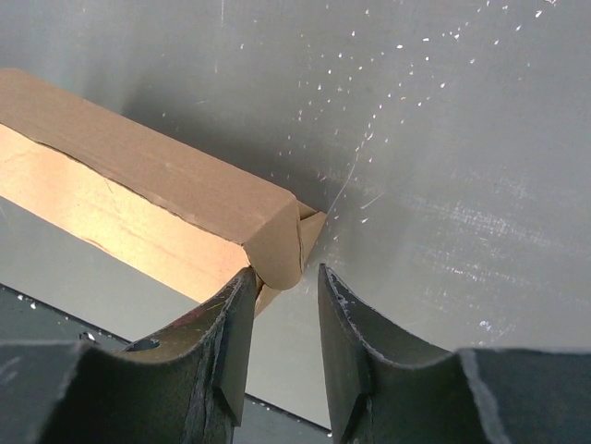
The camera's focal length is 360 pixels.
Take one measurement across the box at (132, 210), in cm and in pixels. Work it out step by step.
Actual span ≈ 6.8 cm
Opposite edges: (113, 255), (166, 137)
Apparent span = sqrt((166 - 113)^2 + (255 - 137)^2) = 129 px
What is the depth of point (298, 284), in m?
0.262
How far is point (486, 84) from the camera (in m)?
0.215
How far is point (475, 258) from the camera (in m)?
0.228
